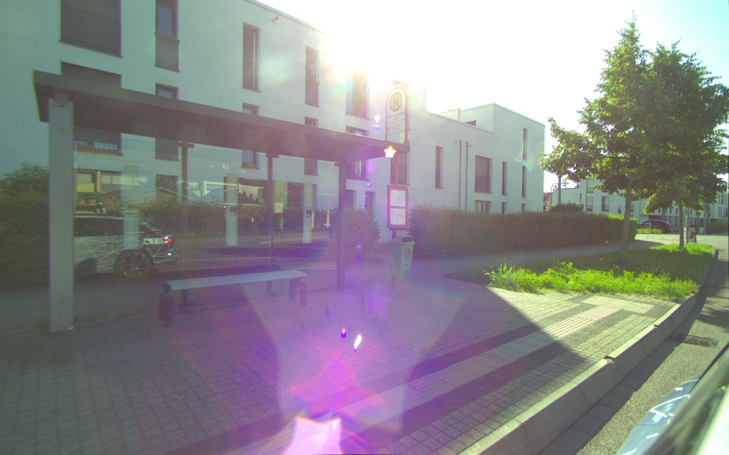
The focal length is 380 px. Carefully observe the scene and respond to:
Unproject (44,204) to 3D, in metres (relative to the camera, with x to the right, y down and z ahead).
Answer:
(-5.20, -0.29, 6.21)

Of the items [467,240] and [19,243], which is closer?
[19,243]

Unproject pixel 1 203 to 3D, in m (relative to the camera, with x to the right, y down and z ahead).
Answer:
(-5.55, -0.30, 5.85)

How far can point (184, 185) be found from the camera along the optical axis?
498 cm

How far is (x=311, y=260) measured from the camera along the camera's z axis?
32.0 ft

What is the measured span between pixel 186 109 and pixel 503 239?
14016 millimetres

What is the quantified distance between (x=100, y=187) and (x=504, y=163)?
969 inches

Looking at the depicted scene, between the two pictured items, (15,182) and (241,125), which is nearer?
(241,125)

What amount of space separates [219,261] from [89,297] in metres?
2.71

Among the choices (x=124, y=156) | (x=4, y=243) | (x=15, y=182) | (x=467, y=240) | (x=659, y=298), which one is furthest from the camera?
(x=467, y=240)

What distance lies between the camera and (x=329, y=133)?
4639mm

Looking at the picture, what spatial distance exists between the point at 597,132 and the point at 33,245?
14.4m

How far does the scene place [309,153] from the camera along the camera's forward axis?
19.8 ft

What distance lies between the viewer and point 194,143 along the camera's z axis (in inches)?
197

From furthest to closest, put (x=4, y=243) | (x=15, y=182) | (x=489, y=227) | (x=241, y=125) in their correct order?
(x=489, y=227) > (x=15, y=182) > (x=4, y=243) > (x=241, y=125)

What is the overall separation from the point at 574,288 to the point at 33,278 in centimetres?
1000

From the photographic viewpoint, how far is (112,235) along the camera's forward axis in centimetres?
680

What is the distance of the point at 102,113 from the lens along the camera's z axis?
387 centimetres

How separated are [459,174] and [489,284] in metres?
16.6

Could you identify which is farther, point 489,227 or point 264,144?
point 489,227

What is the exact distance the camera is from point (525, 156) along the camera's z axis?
29.0m

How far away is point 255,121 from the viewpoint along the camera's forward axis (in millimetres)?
4038

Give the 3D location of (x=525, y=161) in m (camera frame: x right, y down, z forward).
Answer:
(12.78, -4.55, 29.04)
